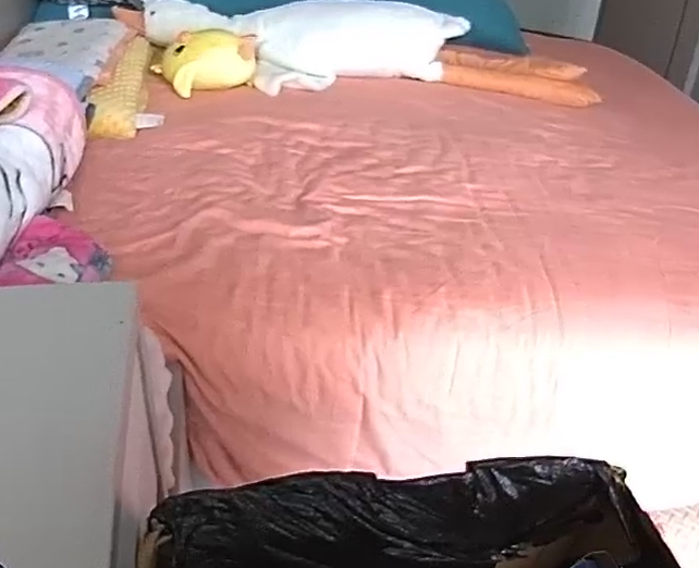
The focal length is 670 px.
camera to the point at column 16, row 495 distance pls
26.0 cm
Who's closer to the camera, the point at column 669, row 71 or the point at column 415, row 305?
the point at column 415, row 305
Find the depth of the point at column 70, row 187.
100.7 cm
I'd like the distance from the camera to the point at column 45, row 310.
36.2 cm
Measure the straight-line distance from the point at column 415, row 305 to the point at column 16, row 495.
66.3 cm
How far is the point at column 535, row 562 from me, looking through this camera?
45.9 cm
how about the point at column 173, row 405, is it farther than 40 cm from the camera
True or false?
true
